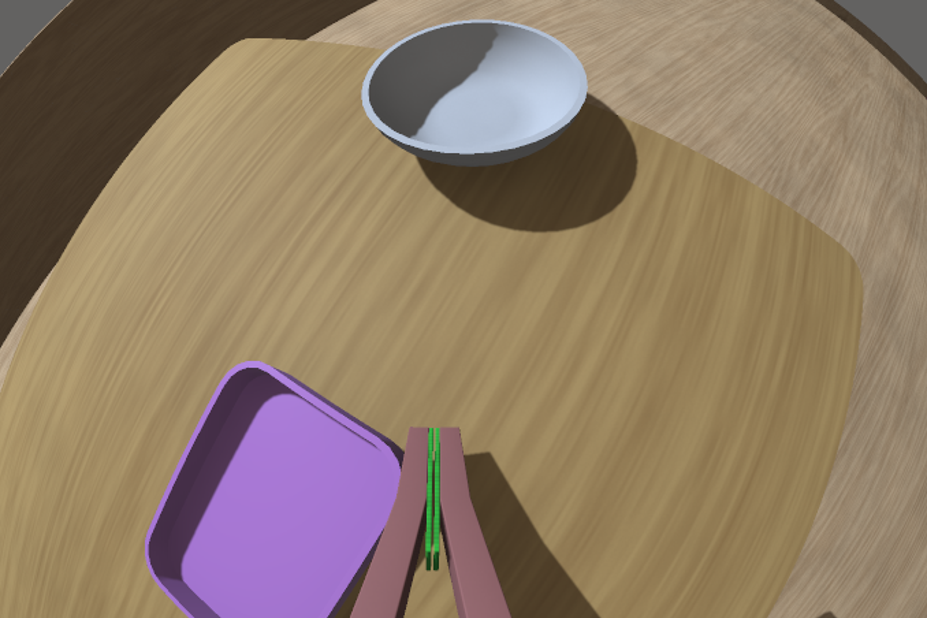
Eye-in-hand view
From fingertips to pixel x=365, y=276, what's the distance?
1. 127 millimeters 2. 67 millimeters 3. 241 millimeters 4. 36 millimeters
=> 2
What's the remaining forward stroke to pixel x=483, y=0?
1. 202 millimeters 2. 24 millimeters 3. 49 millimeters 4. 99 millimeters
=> 1
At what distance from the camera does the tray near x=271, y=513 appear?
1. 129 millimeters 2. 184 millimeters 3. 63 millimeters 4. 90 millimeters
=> 1
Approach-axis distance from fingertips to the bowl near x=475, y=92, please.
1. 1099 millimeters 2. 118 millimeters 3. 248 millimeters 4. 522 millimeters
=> 2
